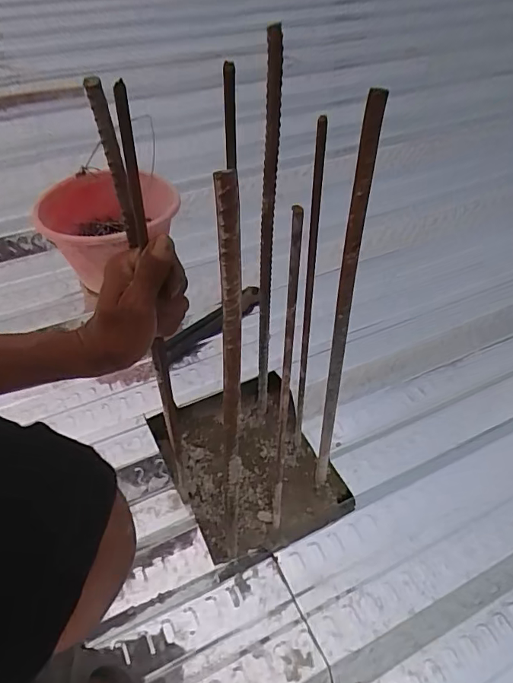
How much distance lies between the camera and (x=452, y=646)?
0.561m

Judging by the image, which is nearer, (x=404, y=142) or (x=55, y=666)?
(x=55, y=666)

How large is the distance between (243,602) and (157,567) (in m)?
0.130

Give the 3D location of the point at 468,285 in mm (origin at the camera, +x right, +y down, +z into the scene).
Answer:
(416, -110, 954)

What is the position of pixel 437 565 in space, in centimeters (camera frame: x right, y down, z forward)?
(21.5, 26.6, 57.7)

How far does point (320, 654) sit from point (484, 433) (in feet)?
1.329

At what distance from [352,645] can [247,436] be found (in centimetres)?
32.1

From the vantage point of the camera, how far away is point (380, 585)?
56.1cm

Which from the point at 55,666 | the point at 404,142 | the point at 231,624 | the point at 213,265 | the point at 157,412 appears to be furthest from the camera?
the point at 404,142

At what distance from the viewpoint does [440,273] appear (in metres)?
1.029

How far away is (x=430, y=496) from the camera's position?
2.095 ft

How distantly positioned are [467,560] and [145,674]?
38.8 cm

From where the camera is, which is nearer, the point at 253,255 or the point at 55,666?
the point at 55,666

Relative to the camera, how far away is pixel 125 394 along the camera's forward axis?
0.763m

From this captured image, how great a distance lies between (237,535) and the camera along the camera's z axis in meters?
0.639

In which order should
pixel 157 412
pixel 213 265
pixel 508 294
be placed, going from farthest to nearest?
pixel 213 265 > pixel 508 294 > pixel 157 412

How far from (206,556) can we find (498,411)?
0.502 meters

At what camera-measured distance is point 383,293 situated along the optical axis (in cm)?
96.4

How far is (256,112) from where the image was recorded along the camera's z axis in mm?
1754

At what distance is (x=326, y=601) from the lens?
1.811 feet

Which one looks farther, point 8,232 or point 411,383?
point 8,232

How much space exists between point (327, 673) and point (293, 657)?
0.040 meters

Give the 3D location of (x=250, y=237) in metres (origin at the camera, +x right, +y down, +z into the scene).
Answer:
(-0.014, -0.231, 1.081)
